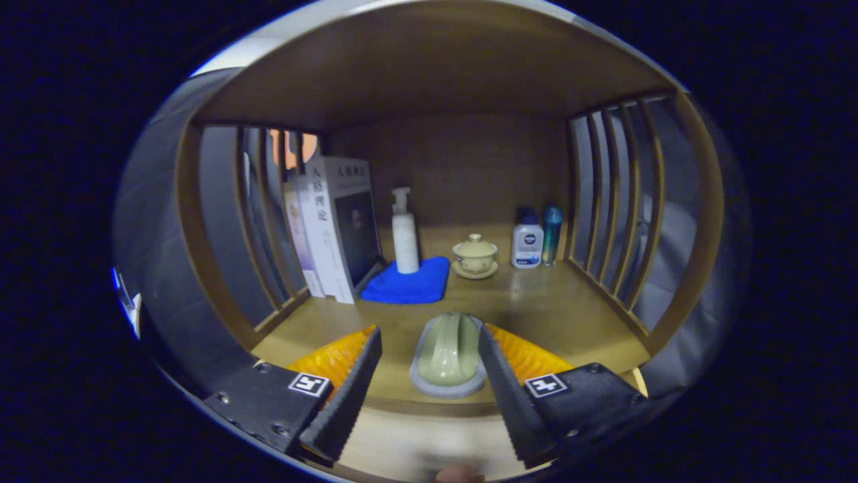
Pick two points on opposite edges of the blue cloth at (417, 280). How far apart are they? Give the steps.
Physical span ≈ 14.1 cm
Edge pixels: (366, 286), (446, 278)
Apparent span = √((446 − 366)² + (286 − 278)²) = 80 px
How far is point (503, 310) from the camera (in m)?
0.297
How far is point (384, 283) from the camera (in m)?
0.364
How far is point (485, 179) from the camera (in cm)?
40.7
